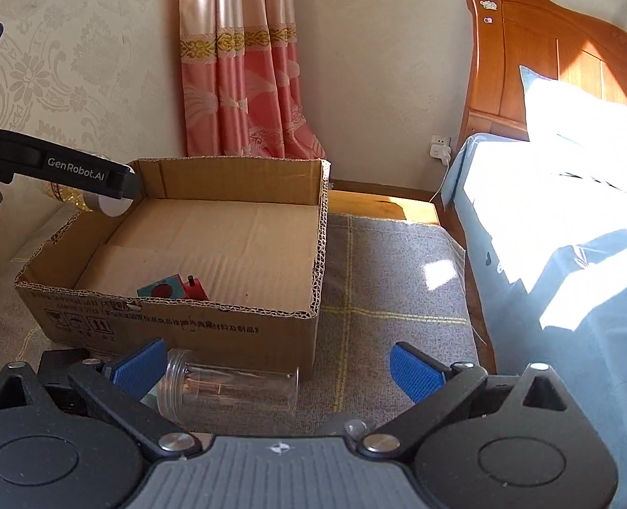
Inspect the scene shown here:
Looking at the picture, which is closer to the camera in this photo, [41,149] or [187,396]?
[41,149]

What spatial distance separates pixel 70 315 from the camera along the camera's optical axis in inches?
8.66

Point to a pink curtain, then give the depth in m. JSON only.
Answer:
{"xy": [240, 59], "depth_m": 0.775}

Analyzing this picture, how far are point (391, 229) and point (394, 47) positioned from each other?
1.09 metres

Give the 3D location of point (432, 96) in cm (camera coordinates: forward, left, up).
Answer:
(126.0, -50.0, 64.2)

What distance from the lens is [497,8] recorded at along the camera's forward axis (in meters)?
0.90

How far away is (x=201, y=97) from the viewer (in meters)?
0.79

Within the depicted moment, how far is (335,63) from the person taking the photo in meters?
1.21

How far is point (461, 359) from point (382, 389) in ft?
0.27

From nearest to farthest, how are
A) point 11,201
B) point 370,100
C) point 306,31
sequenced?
point 11,201, point 306,31, point 370,100

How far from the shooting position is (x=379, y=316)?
31.2 centimetres

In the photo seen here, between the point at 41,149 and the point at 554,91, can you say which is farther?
the point at 554,91

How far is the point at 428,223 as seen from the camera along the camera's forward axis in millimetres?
440

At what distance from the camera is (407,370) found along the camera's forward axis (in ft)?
0.39

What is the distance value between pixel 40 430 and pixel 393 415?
23.9 centimetres

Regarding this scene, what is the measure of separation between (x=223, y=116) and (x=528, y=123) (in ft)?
3.41

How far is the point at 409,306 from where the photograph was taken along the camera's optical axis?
1.063ft

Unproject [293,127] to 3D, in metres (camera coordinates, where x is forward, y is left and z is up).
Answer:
(1.154, 0.062, 0.443)

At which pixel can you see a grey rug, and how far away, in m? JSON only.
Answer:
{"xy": [389, 278], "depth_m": 0.353}

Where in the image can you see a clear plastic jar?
(231,389)
